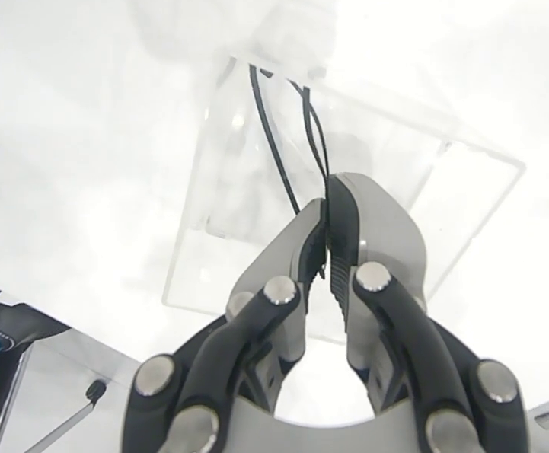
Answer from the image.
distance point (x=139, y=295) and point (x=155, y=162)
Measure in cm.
8.0 centimetres.
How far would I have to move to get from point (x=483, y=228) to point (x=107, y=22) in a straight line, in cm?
17.9 centimetres.
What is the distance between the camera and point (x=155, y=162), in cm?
15.2 centimetres.
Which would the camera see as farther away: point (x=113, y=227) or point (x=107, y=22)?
Point (x=113, y=227).
